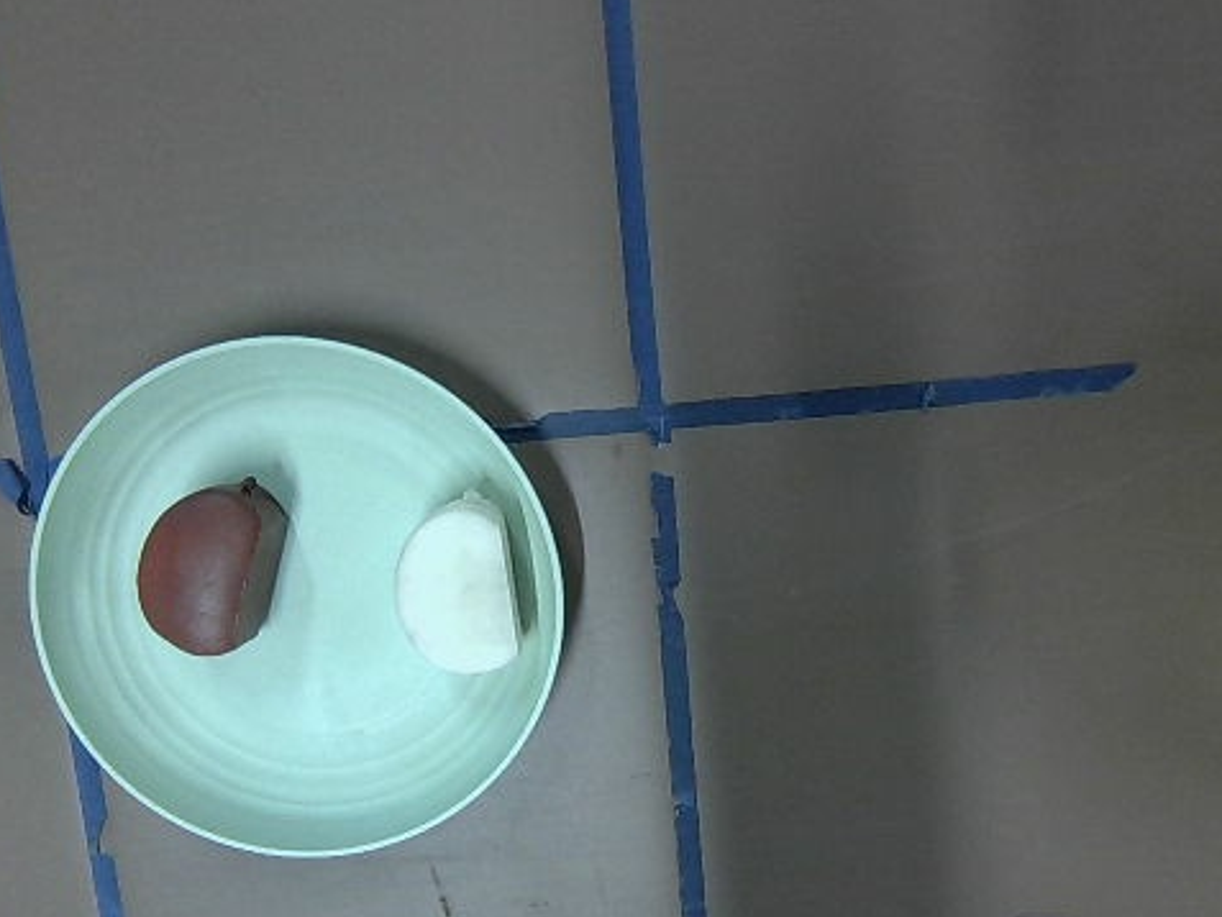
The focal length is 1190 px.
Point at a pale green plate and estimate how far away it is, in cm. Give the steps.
Position in the image: (308, 744)
Opposite edges: (32, 596), (562, 596)
Apparent size = 562 - 32 = 530 px
Real size ~ 19.8 cm
Distance from the camera = focal length * real size / apparent size = 1190 * 19.8 / 530 = 44.5 cm
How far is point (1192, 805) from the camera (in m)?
0.485
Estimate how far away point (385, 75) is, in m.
0.436
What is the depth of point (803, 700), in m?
0.478
